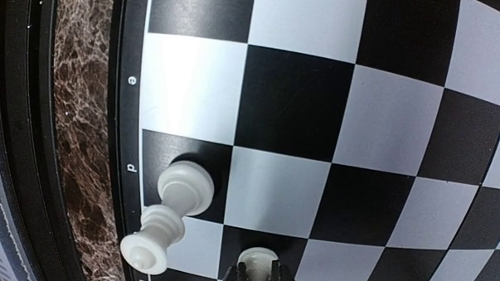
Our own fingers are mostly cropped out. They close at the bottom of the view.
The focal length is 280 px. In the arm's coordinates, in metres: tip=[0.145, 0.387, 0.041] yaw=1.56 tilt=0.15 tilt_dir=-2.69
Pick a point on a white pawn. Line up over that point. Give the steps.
White pawn: at (259, 264)
Going straight down, the gripper lands at: (258, 277)
Offset right in the picture: about 0.000 m
Offset up in the picture: about 0.005 m
Picture right, in the arm's axes = (cos(yaw), sin(yaw)) = (cos(1.56), sin(1.56)) = (0.011, 1.000)
Picture up, in the arm's axes = (-sin(yaw), cos(yaw)) = (-1.000, 0.011)
Move = offset right * picture right + offset up * picture up = 0.000 * (0.011, 1.000) + 0.005 * (-1.000, 0.011) = (-0.005, 0.000) m
New position = tip + move = (0.145, 0.387) + (-0.005, 0.000) = (0.140, 0.387) m
Distance to move = sqrt((-0.005)^2 + 0.000^2) = 0.005 m
Already lined up (within 0.02 m)? 0.005 < 0.02, so yes
